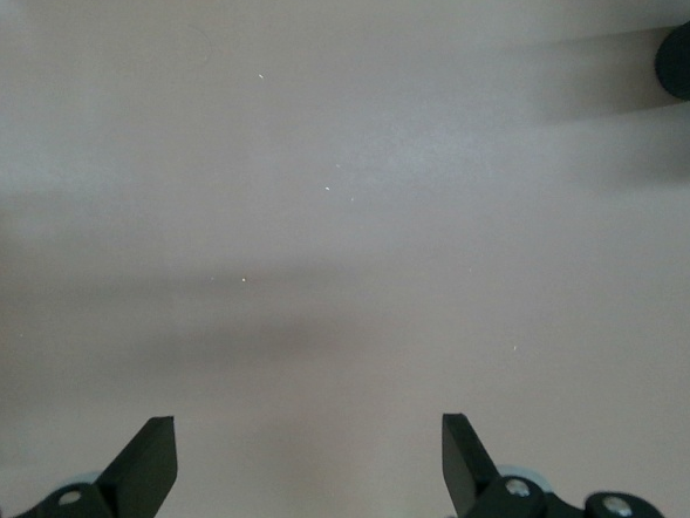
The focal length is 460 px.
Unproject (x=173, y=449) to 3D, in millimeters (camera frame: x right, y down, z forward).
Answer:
(-65, 72, 170)

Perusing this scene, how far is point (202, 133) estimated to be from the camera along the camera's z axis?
0.610 meters

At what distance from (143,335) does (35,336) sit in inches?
6.48

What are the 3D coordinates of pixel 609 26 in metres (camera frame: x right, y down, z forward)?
(0.335, -0.295, 0.573)

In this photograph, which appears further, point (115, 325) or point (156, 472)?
point (115, 325)

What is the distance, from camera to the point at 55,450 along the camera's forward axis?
683mm

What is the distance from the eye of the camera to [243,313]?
0.642 m

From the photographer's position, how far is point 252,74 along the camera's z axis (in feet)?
1.959

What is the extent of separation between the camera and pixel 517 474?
65.5 cm

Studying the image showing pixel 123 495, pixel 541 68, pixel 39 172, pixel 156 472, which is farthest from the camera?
pixel 39 172

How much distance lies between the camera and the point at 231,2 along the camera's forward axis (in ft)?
1.922

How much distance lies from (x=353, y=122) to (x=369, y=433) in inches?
17.31

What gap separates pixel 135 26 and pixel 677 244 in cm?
78.1

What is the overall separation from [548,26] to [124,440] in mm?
829

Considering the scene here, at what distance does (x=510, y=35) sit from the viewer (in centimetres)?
57.9

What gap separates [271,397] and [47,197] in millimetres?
427

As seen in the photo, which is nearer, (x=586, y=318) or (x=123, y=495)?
(x=123, y=495)

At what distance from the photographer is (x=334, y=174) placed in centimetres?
61.1

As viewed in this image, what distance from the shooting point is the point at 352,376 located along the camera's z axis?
2.131 ft

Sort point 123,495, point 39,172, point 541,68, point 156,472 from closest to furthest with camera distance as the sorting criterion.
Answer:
point 123,495, point 156,472, point 541,68, point 39,172

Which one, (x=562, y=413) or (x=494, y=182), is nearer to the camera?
(x=494, y=182)

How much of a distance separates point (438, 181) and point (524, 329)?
239 mm

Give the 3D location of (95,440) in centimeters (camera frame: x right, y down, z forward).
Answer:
(-37.9, 27.5, 67.8)
